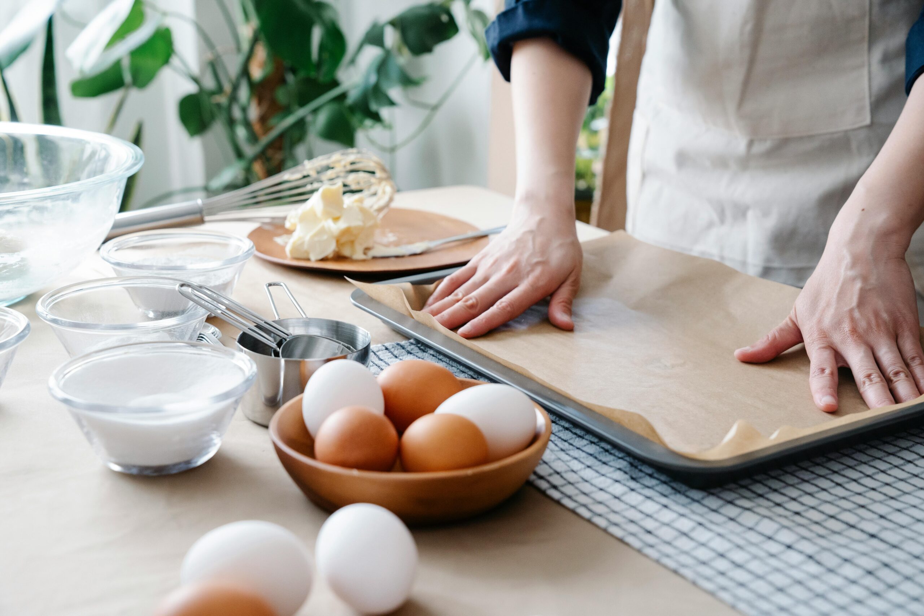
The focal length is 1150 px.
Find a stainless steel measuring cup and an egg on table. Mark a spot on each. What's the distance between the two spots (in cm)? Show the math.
Stainless steel measuring cup: pixel (306, 351), depth ≈ 73.2 cm
Egg on table: pixel (496, 416), depth ≈ 60.6 cm
Difference across the image ≈ 12.1 cm
Depth difference = 73.2 - 60.6 = 12.6 cm
Distance = √(difference across the image² + depth difference²) = √(12.1² + 12.6²) = 17.5 cm
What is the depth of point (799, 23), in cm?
107.5
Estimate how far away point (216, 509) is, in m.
0.619
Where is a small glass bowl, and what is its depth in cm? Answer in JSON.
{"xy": [153, 403], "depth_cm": 63.0}
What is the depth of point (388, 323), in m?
0.881
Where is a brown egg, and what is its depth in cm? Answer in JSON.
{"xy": [443, 444], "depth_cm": 58.2}
